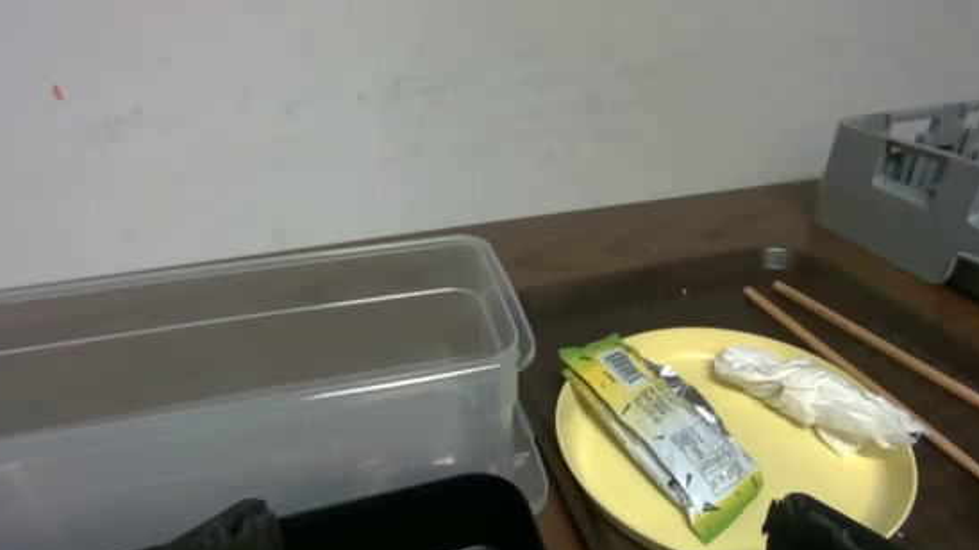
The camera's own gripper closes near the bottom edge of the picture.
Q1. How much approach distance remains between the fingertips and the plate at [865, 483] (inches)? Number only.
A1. 6

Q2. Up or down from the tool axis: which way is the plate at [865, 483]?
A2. down

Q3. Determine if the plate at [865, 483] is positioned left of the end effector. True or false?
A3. False.

